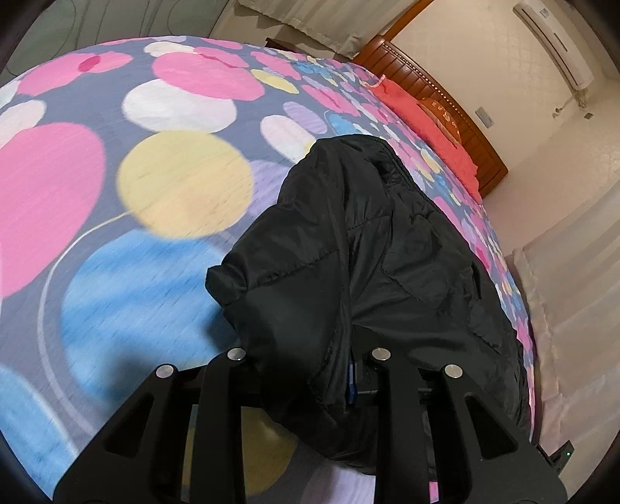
Q: what is distance of the spot at pixel 266,293 to the camera
Give it in meters. Just the number.
A: 0.092
Q: I'd like to know which is nearer the camera: the wooden headboard near 441,97 or the spotted bedspread near 155,194.
A: spotted bedspread
Q: Is the spot at pixel 319,368 more remote from the camera than the spot at pixel 205,73? Reply YES or NO.
A: NO
Q: Which is closest to the camera between the spot at pixel 303,421 and the spot at pixel 122,225?
A: spot at pixel 303,421
